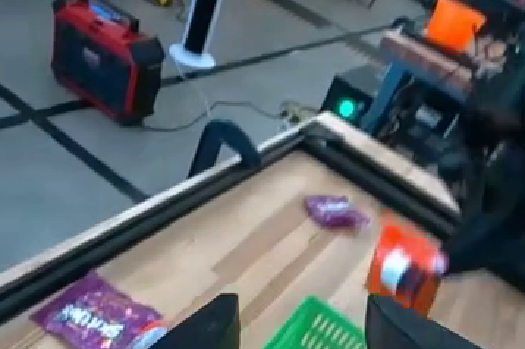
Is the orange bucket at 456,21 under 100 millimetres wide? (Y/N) N
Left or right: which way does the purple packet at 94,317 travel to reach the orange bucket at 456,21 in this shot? right
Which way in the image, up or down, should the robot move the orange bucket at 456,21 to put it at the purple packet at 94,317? down
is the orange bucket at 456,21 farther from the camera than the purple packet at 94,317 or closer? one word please farther
